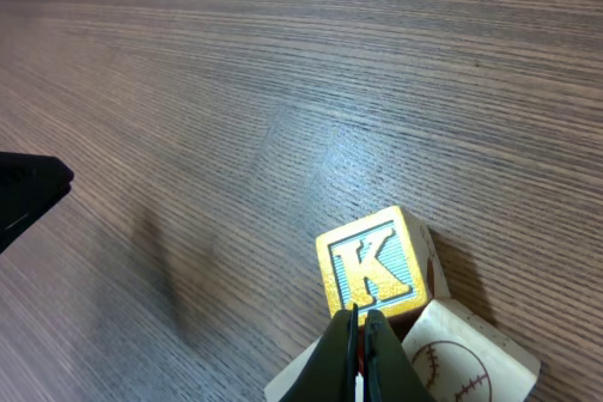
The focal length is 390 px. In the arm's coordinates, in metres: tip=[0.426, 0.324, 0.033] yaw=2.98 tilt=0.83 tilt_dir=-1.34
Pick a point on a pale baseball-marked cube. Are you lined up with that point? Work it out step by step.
Pale baseball-marked cube: pixel (466, 357)
Where the gripper would land if it went straight down: (409, 324)
Gap right in the image ~ 0.023 m
Gap up in the image ~ -0.006 m
Image right, in the arm's axes = (cos(yaw), sin(yaw)) = (cos(2.98), sin(2.98)) = (-0.987, 0.161)
Image up, in the arm's axes = (-sin(yaw), cos(yaw)) = (-0.161, -0.987)
Move = gap right * image right + gap up * image up = 0.023 * (-0.987, 0.161) + (-0.006) * (-0.161, -0.987) = (-0.022, 0.010) m
Goal = tip + move = (0.426, 0.324) + (-0.022, 0.010) = (0.404, 0.334) m
Distance to move = sqrt((-0.022)**2 + 0.010**2) = 0.024 m
Lined up (within 0.02 m)? 0.024 >= 0.02, so no
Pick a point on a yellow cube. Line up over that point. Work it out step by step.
Yellow cube: pixel (370, 272)
Where the gripper would land if it went straight down: (409, 324)
Gap right in the image ~ -0.001 m
Gap up in the image ~ 0.015 m
Image right, in the arm's axes = (cos(yaw), sin(yaw)) = (cos(2.98), sin(2.98)) = (-0.987, 0.161)
Image up, in the arm's axes = (-sin(yaw), cos(yaw)) = (-0.161, -0.987)
Move = gap right * image right + gap up * image up = -0.001 * (-0.987, 0.161) + 0.015 * (-0.161, -0.987) = (-0.001, -0.015) m
Goal = tip + move = (0.426, 0.324) + (-0.001, -0.015) = (0.425, 0.309) m
Distance to move = sqrt((-0.001)**2 + (-0.015)**2) = 0.015 m
Lined up before the move (within 0.02 m)? 0.015 < 0.02, so yes
